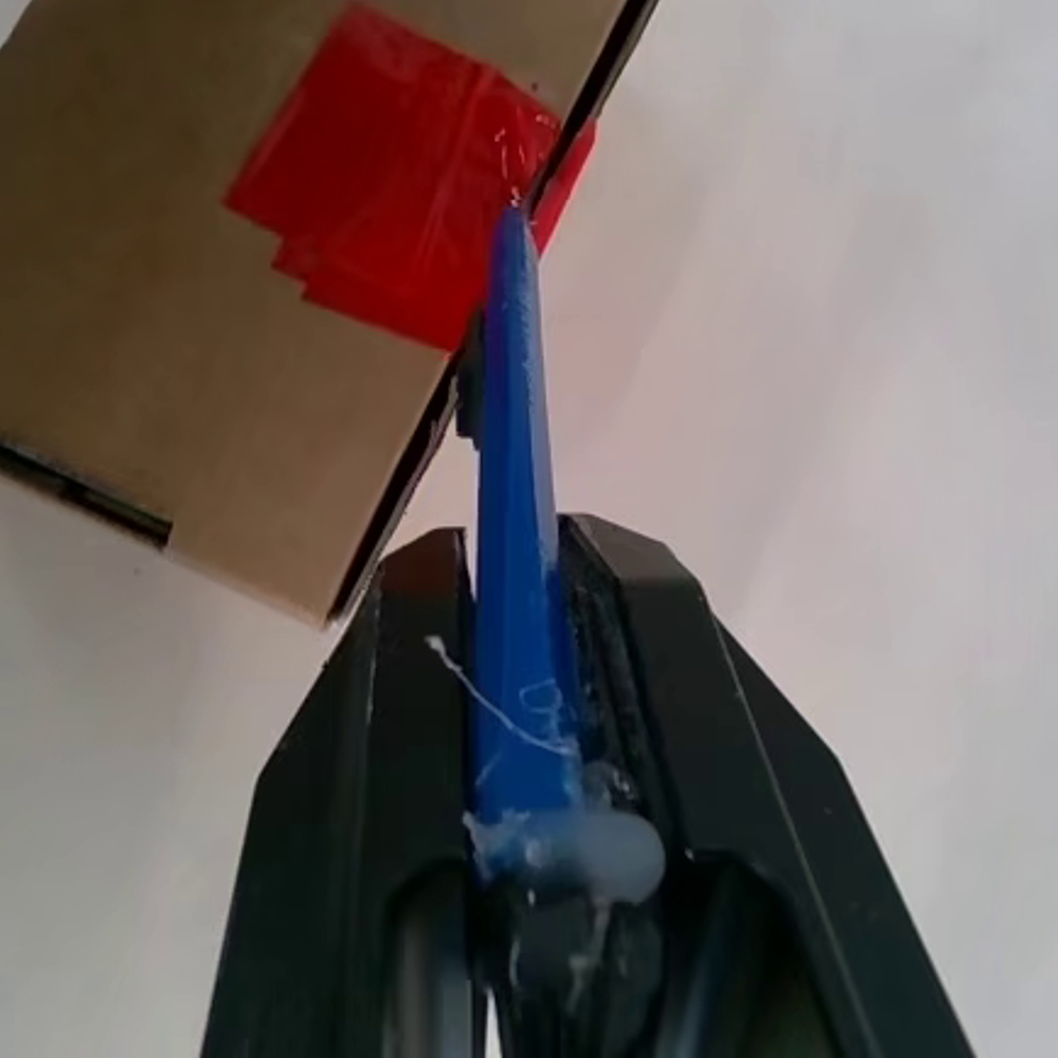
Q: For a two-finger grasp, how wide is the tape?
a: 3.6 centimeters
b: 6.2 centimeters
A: a
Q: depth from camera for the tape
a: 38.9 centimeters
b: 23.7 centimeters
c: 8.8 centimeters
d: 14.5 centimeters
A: d
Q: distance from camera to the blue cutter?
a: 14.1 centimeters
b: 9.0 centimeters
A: b
